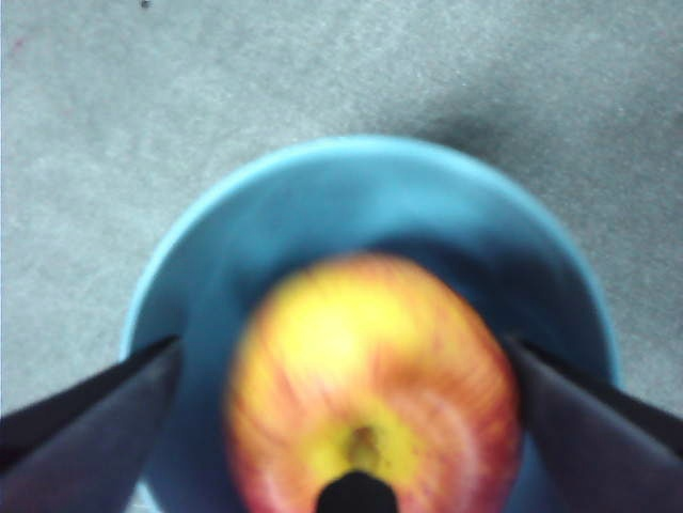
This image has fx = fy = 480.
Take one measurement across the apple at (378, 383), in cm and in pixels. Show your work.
Real size: about 7.1 cm
Edge pixels: (226, 383), (515, 383)
Size in pixels = 515 - 226 = 289 px
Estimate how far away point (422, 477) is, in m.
0.10
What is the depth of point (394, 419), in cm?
10.6
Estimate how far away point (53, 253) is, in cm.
18.0
